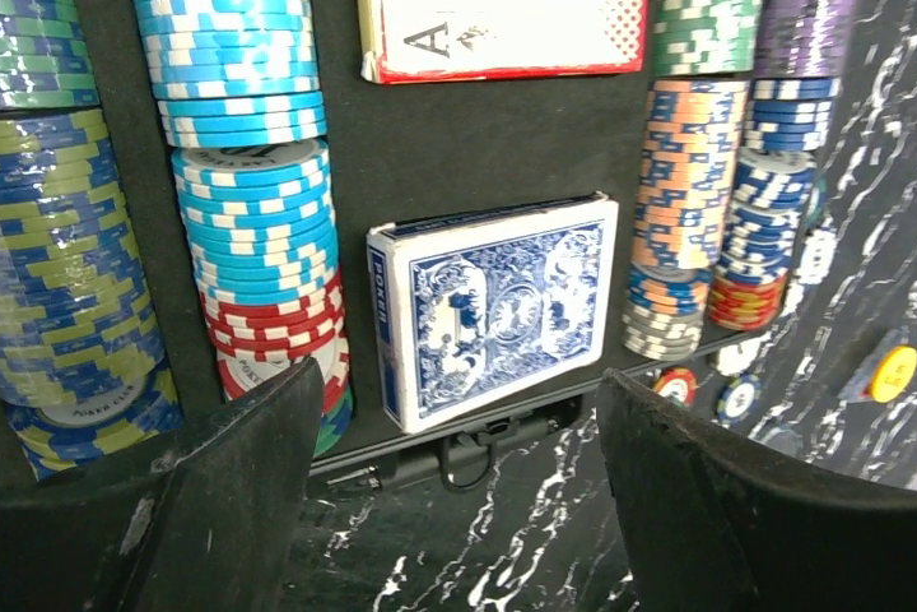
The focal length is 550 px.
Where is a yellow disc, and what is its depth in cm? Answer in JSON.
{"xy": [892, 376], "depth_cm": 44.7}
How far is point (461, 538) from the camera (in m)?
0.314
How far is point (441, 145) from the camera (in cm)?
16.6
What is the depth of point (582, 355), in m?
0.218
